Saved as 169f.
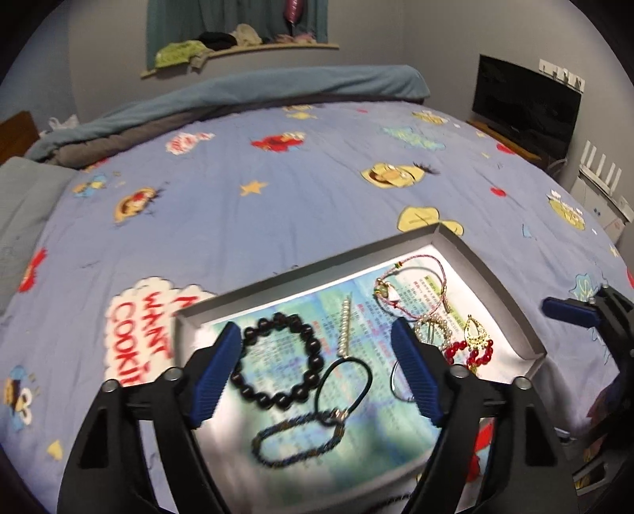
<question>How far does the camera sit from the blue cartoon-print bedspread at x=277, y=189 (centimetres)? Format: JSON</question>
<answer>{"estimate_cm": 37.3}</answer>
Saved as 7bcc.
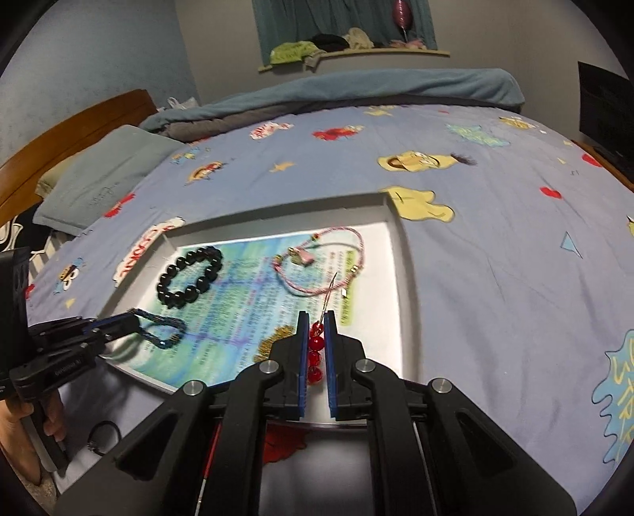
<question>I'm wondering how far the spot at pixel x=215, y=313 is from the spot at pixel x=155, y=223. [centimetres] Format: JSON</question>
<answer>{"estimate_cm": 30.9}</answer>
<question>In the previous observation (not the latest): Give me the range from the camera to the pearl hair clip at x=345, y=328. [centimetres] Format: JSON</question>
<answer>{"estimate_cm": 21.0}</answer>
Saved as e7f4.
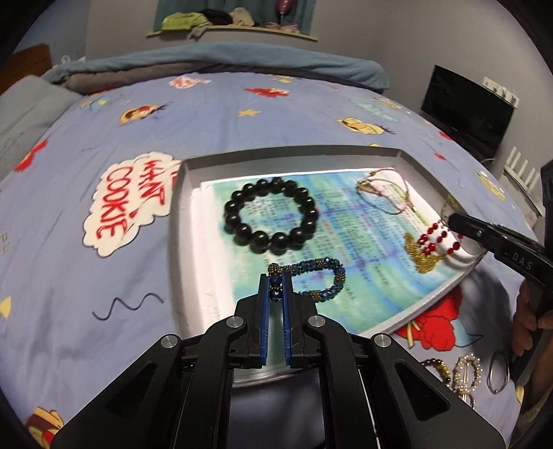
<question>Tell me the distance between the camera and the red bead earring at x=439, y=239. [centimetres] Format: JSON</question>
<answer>{"estimate_cm": 18.4}</answer>
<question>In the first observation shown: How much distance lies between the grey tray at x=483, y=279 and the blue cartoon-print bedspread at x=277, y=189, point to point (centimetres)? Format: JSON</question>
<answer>{"estimate_cm": 31.6}</answer>
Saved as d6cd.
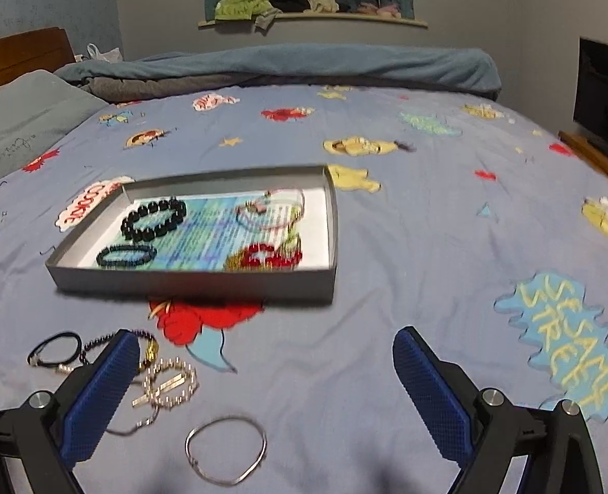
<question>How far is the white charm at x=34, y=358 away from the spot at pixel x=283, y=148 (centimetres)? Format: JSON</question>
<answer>{"estimate_cm": 48.7}</answer>
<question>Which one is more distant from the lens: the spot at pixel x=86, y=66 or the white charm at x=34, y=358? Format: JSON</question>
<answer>{"estimate": "spot at pixel x=86, y=66"}</answer>
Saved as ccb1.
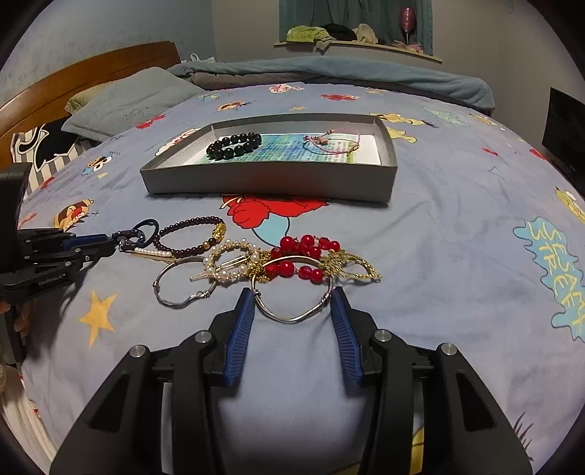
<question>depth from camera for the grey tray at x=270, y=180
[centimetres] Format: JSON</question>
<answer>{"estimate_cm": 19.8}</answer>
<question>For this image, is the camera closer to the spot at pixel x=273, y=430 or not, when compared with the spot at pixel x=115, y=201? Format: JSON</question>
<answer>{"estimate": true}</answer>
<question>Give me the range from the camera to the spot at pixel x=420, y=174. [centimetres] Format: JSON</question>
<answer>{"estimate_cm": 22.1}</answer>
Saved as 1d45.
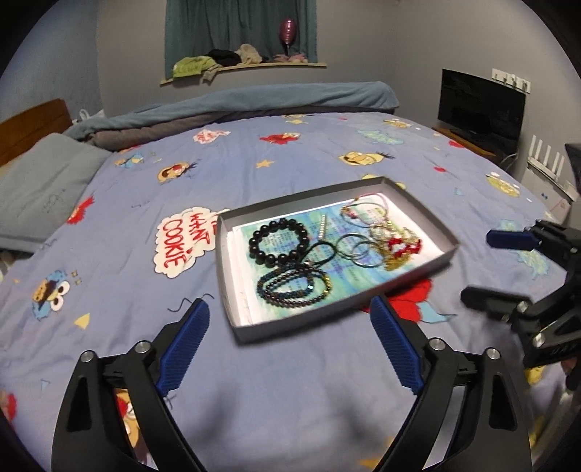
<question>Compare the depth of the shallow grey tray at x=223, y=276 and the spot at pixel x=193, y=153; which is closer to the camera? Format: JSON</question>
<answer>{"estimate": "shallow grey tray at x=223, y=276"}</answer>
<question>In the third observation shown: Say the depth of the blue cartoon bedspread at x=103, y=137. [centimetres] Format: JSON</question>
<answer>{"estimate_cm": 26.5}</answer>
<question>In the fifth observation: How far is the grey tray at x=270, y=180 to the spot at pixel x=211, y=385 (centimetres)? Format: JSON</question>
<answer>{"estimate_cm": 17.1}</answer>
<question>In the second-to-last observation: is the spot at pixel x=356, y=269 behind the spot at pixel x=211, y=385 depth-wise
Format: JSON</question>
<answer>{"estimate": true}</answer>
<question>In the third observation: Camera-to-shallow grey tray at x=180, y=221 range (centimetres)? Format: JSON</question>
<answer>{"estimate_cm": 15.2}</answer>
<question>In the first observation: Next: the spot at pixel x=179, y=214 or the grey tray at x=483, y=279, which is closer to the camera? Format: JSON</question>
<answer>{"estimate": "grey tray at x=483, y=279"}</answer>
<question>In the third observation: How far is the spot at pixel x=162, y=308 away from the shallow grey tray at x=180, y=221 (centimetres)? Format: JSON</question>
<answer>{"estimate_cm": 6.7}</answer>
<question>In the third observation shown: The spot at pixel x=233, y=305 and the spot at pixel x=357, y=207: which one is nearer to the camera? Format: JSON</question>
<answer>{"estimate": "spot at pixel x=233, y=305"}</answer>
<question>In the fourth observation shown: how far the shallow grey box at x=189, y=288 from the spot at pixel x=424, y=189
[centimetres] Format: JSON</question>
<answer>{"estimate_cm": 31.6}</answer>
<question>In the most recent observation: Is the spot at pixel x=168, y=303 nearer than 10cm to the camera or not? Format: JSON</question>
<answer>{"estimate": false}</answer>
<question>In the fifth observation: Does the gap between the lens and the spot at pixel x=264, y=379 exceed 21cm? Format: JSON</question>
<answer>{"estimate": false}</answer>
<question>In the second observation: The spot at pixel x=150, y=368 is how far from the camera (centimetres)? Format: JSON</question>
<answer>{"estimate_cm": 16.5}</answer>
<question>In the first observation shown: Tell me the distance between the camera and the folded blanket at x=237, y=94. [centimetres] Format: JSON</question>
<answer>{"estimate_cm": 71.0}</answer>
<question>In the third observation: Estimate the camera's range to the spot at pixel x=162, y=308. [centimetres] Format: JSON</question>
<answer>{"estimate_cm": 12.1}</answer>
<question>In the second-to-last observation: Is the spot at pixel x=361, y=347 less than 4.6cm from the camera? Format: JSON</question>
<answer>{"estimate": false}</answer>
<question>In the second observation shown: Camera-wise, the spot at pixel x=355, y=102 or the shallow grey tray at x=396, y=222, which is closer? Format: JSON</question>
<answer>{"estimate": "shallow grey tray at x=396, y=222"}</answer>
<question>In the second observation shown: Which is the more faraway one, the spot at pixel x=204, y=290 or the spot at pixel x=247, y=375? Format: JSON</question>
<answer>{"estimate": "spot at pixel x=204, y=290"}</answer>
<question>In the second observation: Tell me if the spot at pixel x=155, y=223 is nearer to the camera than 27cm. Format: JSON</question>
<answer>{"estimate": false}</answer>
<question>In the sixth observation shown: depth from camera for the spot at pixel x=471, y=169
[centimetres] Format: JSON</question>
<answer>{"estimate_cm": 49.4}</answer>
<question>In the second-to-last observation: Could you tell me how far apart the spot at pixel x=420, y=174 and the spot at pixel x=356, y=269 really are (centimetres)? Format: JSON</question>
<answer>{"estimate_cm": 16.8}</answer>
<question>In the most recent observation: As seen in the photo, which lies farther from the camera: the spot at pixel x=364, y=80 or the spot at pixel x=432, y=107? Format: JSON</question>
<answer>{"estimate": "spot at pixel x=364, y=80"}</answer>
